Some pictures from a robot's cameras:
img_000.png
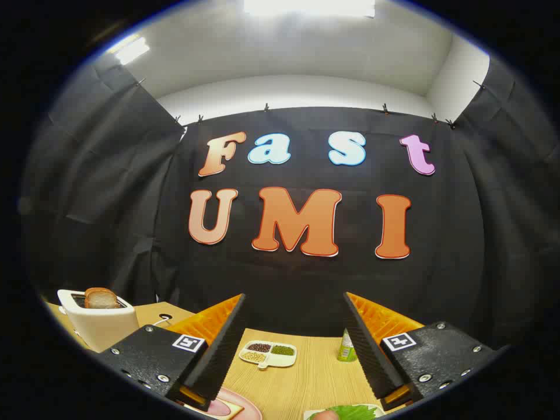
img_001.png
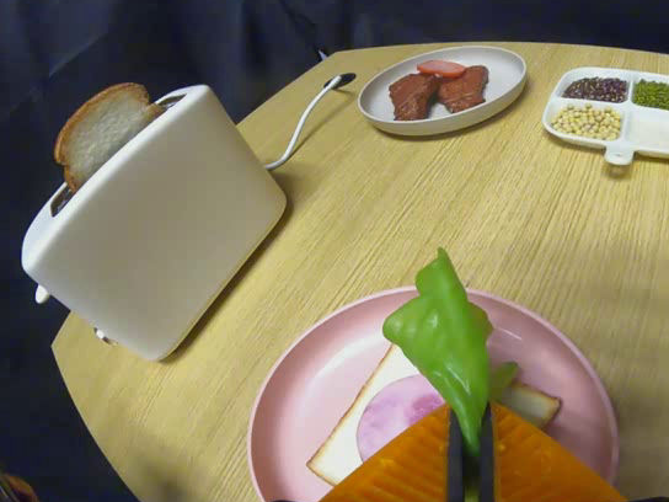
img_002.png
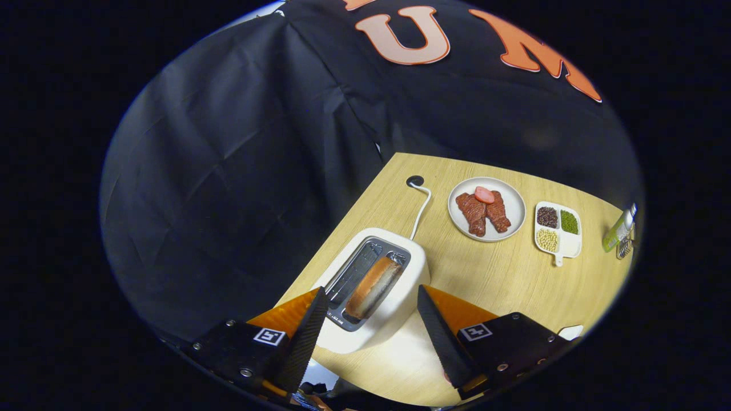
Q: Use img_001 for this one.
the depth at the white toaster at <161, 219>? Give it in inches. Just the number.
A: 11.6
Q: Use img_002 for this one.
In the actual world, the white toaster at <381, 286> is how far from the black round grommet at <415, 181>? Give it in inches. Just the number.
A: 16.9
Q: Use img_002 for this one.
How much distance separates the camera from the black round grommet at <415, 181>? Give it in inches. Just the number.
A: 21.7
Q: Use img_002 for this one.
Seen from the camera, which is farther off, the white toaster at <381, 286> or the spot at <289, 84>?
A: spot at <289, 84>
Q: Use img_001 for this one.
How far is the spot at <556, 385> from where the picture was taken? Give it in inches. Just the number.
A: 6.6
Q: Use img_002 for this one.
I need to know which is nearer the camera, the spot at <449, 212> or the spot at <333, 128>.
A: spot at <449, 212>
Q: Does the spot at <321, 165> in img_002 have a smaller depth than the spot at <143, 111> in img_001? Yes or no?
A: No
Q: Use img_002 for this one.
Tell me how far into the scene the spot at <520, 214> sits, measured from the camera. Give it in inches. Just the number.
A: 13.4
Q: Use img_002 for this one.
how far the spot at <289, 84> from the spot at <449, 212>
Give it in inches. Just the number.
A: 32.4
